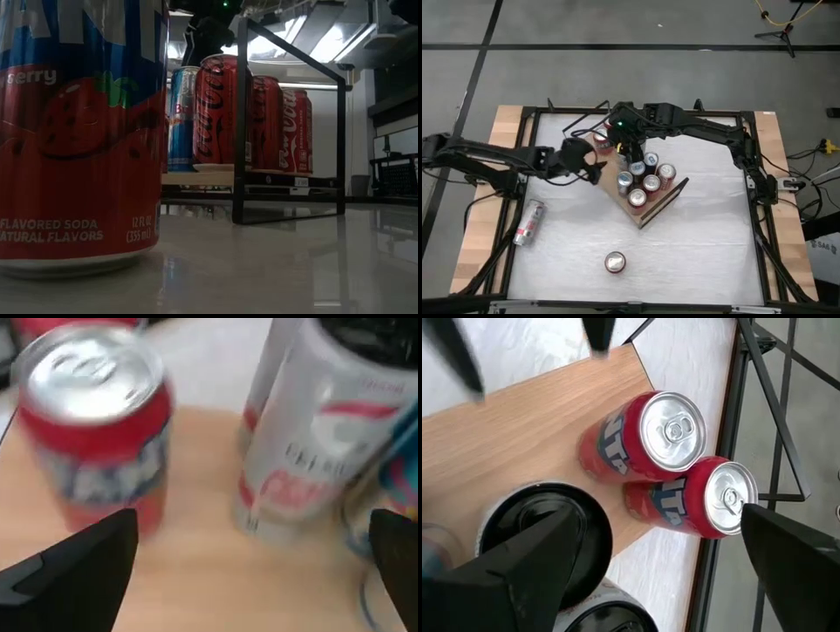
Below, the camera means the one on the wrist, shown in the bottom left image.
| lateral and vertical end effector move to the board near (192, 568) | 27 millimeters left / 84 millimeters down |
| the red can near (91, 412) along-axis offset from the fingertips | 32 millimeters |
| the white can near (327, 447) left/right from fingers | 38 millimeters right |
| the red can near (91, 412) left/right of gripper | Left |
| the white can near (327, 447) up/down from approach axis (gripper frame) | 6 millimeters up |
